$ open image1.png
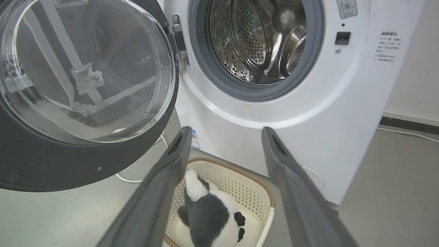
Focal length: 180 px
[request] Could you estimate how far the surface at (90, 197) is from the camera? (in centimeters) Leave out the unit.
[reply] 68.4
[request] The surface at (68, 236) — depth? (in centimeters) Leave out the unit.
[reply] 56.3
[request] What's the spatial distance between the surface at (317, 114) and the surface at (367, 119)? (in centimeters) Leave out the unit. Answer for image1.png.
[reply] 9.1
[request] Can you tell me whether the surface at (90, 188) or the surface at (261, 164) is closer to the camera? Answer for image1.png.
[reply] surface at (261, 164)
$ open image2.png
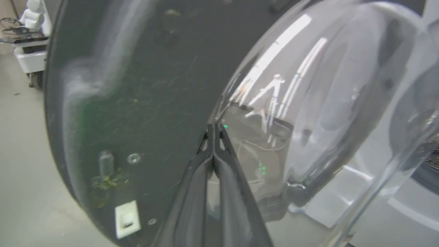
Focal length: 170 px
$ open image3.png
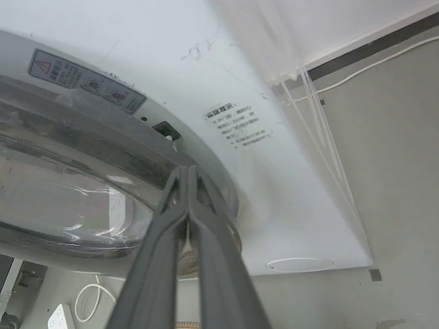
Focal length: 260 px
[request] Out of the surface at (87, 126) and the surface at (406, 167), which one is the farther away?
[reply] surface at (406, 167)
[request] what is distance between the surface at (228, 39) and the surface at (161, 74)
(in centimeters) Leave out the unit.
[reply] 4.1
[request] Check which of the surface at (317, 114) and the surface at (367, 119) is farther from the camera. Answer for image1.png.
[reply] surface at (317, 114)
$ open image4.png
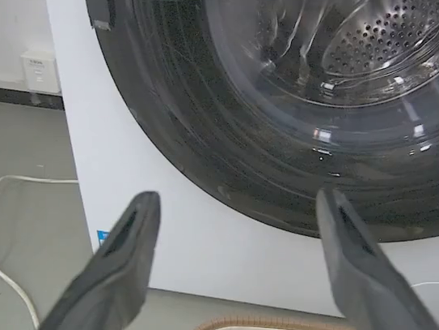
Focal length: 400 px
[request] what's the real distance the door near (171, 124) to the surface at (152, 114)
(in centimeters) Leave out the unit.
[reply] 2.1
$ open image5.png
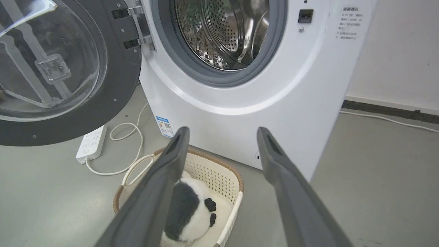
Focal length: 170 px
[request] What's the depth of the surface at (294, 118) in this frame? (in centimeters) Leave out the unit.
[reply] 39.6
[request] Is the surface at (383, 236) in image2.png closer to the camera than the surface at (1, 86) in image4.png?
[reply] yep
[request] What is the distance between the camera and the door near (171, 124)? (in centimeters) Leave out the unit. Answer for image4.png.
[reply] 40.5
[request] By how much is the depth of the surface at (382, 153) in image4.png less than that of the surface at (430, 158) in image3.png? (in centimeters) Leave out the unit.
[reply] 16.4
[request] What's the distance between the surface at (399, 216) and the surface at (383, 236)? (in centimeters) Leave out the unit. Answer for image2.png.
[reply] 8.4
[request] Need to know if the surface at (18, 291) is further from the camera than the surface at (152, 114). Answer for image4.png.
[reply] yep
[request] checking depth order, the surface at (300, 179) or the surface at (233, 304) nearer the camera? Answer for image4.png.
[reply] surface at (300, 179)
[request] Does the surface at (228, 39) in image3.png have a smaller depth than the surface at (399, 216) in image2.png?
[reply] yep
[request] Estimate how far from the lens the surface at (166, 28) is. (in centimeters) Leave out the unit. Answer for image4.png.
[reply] 36.8
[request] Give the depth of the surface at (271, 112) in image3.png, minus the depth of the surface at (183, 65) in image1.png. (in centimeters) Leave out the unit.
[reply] -40.3
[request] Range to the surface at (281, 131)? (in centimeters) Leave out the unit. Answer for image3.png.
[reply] 17.7
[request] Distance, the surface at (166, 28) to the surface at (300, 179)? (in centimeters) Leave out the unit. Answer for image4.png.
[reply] 19.8
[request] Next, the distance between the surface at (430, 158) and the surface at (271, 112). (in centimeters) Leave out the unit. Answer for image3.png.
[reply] 56.3
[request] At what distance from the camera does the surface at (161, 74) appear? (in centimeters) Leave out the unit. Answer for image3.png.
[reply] 14.2
